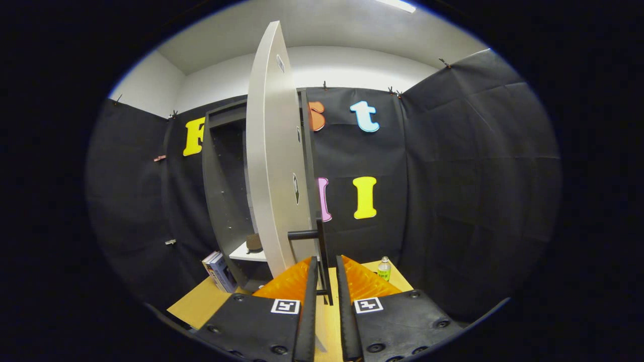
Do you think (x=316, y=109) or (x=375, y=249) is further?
(x=375, y=249)

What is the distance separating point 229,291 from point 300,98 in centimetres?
102.3

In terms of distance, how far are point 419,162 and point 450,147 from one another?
0.920ft

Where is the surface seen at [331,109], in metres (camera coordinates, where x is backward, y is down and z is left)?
(-0.955, -0.579, -0.034)

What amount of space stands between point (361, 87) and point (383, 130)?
432 millimetres

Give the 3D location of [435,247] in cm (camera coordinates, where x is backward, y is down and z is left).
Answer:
(-81.5, 43.8, -69.5)

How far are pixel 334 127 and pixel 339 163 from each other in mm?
262

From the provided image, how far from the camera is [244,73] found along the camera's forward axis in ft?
2.811

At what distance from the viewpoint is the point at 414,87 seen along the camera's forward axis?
82.7cm

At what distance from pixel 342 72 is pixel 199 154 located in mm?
1232

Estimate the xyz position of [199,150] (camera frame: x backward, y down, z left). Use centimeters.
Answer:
(-83.1, -28.1, 83.7)

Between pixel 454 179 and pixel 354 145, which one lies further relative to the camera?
pixel 354 145

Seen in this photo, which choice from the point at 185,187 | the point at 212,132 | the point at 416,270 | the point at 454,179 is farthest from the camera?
the point at 416,270

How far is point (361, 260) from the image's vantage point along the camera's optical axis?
107.5 cm

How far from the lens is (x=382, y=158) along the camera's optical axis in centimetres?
103.5

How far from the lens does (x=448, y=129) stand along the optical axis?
0.678m

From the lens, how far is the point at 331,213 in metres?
1.013

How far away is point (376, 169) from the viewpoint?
1035mm

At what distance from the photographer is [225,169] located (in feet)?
1.965

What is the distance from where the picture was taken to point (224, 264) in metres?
0.615

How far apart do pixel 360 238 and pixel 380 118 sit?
0.963 meters

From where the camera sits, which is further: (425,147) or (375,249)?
(375,249)

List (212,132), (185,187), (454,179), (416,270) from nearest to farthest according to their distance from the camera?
(212,132), (454,179), (185,187), (416,270)
